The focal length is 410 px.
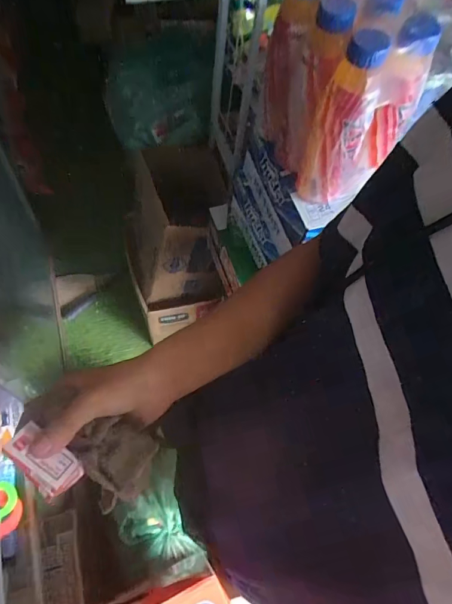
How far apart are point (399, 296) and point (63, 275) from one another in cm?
147.8

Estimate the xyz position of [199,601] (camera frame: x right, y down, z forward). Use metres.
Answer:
(-0.043, 0.471, 0.629)

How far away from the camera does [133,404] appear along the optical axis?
1.134 feet

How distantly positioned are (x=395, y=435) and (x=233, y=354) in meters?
0.175

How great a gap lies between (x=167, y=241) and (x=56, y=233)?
1.900ft

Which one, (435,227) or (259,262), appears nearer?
(435,227)

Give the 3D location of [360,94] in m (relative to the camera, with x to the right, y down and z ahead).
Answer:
(0.144, -0.224, 0.459)

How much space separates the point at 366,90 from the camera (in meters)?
0.455

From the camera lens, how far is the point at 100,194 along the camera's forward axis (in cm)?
131.6

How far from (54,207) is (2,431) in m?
0.757

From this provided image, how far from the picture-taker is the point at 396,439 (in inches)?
9.67

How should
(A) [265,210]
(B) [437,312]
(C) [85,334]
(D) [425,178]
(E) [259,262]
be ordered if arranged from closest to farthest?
1. (B) [437,312]
2. (D) [425,178]
3. (A) [265,210]
4. (E) [259,262]
5. (C) [85,334]

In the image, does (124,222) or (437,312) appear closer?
(437,312)

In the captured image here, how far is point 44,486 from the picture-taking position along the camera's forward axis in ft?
0.950

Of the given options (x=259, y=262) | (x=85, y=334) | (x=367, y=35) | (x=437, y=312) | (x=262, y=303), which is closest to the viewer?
(x=437, y=312)

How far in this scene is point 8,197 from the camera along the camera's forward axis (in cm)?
118.2

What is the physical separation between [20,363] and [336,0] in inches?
50.48

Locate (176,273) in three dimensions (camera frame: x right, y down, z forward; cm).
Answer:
(-14.5, -8.2, 118.4)

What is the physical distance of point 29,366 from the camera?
4.369ft

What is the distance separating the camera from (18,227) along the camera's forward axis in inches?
51.10

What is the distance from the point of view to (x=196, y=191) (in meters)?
1.351

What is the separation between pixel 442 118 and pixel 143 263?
102.3 cm
